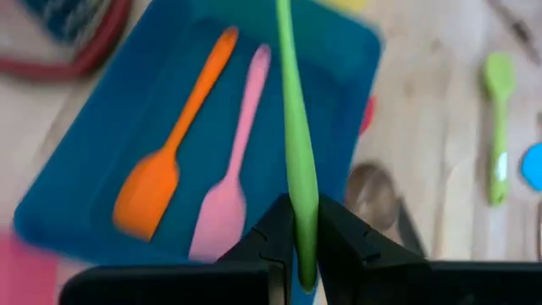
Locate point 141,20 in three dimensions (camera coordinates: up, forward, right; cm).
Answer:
(9.6, 19.4, -9.4)

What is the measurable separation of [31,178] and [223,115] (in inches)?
6.28

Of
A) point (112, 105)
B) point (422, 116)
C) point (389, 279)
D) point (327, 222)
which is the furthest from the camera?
point (422, 116)

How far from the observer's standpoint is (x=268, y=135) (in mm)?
264

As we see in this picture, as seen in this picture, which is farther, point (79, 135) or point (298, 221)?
point (79, 135)

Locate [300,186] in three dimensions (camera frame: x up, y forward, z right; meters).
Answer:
(-0.010, 0.089, 0.009)

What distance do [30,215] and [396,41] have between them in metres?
0.38

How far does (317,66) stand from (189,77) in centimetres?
13.4

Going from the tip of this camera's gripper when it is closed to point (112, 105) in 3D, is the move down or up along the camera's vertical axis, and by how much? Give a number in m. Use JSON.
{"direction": "up", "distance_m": 0.056}

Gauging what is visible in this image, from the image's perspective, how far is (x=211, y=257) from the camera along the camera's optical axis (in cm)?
22.4

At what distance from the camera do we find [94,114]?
180mm

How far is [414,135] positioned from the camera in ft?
1.01

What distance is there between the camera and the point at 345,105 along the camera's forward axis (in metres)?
0.27

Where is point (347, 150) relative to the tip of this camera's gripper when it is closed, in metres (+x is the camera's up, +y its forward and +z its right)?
(0.023, 0.112, 0.050)

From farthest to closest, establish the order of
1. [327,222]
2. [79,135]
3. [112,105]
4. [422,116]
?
[422,116] > [112,105] > [79,135] > [327,222]

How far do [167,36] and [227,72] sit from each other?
6.2cm

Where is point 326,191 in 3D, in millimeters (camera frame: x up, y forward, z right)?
(-29, 223, 43)

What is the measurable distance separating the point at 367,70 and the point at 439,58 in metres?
0.16

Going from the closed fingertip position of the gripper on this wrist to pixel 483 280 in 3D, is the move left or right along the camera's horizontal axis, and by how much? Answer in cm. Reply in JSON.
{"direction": "right", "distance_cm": 1.7}

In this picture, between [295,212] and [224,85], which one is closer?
[295,212]

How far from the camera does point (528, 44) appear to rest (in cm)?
39.0

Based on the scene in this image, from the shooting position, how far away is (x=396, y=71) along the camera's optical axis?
322 mm

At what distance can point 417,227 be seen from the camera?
281 mm

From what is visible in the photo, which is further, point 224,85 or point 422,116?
point 422,116

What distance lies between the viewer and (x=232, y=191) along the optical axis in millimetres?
240

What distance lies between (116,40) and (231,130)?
0.13m

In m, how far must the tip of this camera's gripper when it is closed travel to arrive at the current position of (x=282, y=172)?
0.15
